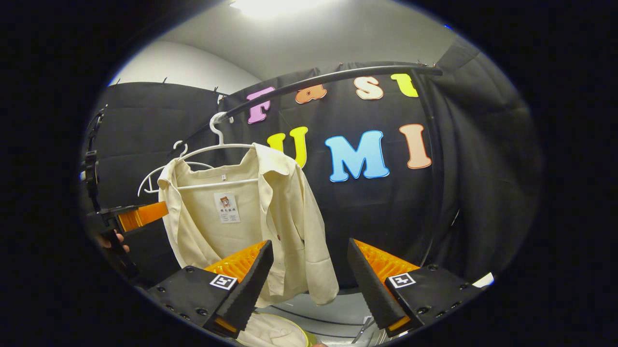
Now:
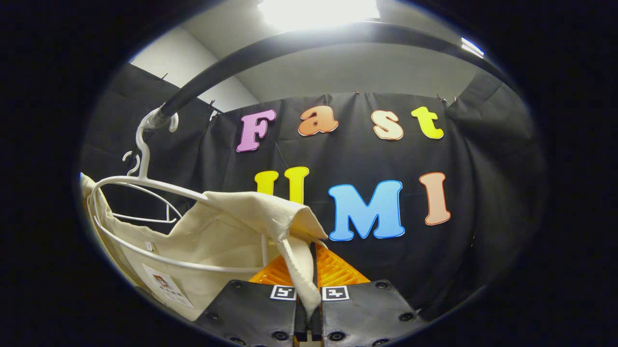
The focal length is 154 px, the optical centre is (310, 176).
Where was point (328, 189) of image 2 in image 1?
[325, 141]
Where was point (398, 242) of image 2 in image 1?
[385, 182]
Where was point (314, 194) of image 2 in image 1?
[314, 146]
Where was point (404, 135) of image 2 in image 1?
[384, 95]
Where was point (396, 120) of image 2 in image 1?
[376, 83]
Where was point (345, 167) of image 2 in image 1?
[336, 123]
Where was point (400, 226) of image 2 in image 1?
[384, 167]
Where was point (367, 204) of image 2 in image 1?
[355, 150]
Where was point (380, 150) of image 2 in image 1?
[363, 108]
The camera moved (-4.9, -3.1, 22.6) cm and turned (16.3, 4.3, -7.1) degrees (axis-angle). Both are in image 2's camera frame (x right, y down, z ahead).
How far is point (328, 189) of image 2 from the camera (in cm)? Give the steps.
Same point in image 1: (325, 141)
Lens distortion: too large to triangulate
Depth ≈ 65.8 cm
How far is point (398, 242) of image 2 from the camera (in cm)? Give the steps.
Same point in image 1: (385, 182)
Lens distortion: too large to triangulate
Depth ≈ 52.0 cm
